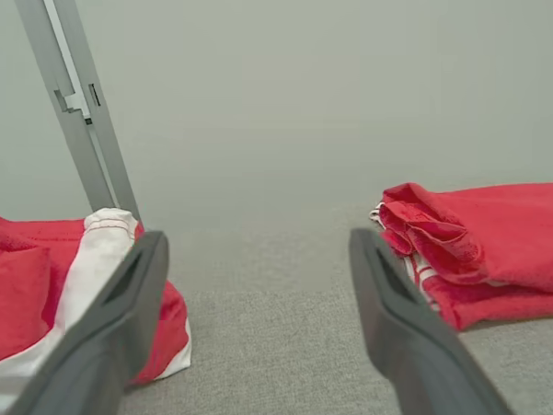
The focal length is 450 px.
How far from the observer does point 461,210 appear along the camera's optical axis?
14.73 inches

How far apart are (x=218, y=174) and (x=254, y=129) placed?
9.9 centimetres

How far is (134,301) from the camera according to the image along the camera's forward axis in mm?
84

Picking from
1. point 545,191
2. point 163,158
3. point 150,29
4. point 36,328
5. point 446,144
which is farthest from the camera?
point 446,144

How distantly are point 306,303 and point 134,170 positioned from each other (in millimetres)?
509

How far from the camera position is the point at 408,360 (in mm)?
77

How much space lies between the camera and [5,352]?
0.21m

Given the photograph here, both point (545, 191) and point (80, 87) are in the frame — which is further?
point (80, 87)

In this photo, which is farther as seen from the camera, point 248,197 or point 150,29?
point 248,197

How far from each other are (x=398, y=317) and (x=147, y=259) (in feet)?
0.17

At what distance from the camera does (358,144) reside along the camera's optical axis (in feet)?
2.60

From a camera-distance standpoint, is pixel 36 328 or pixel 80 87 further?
pixel 80 87

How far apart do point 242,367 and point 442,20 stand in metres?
0.66

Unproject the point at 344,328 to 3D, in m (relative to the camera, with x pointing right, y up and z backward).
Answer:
(0.045, -0.082, -0.310)

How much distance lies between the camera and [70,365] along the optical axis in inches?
2.75

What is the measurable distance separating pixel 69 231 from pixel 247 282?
0.15 meters

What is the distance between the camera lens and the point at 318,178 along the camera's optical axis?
807 mm

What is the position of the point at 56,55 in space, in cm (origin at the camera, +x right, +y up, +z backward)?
(-33.7, 23.3, -66.9)

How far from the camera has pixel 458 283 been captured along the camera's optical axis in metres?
0.31

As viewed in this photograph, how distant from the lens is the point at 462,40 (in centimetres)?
74.6

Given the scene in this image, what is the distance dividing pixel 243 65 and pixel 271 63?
45 mm

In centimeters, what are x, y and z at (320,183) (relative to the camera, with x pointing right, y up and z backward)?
(7.7, 4.2, -81.2)

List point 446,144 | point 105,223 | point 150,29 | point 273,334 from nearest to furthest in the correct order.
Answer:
1. point 105,223
2. point 273,334
3. point 150,29
4. point 446,144
